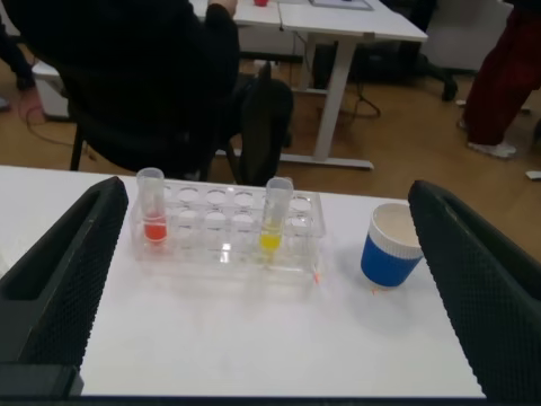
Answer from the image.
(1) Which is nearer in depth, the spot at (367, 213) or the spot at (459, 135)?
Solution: spot at (367, 213)
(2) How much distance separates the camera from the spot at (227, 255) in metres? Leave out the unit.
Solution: 0.49
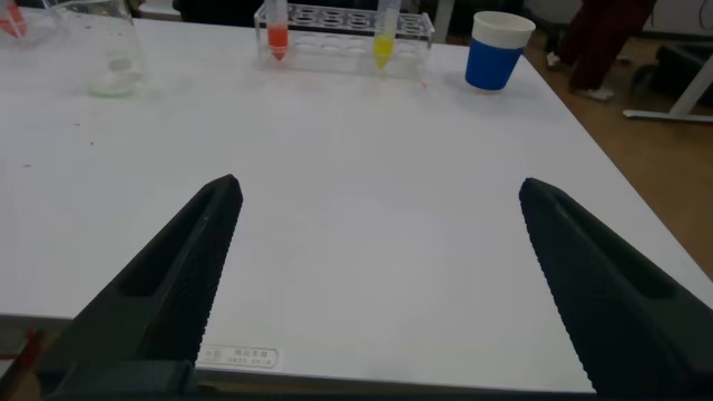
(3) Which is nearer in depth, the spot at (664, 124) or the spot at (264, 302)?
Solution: spot at (264, 302)
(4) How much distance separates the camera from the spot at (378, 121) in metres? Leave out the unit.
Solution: 0.43
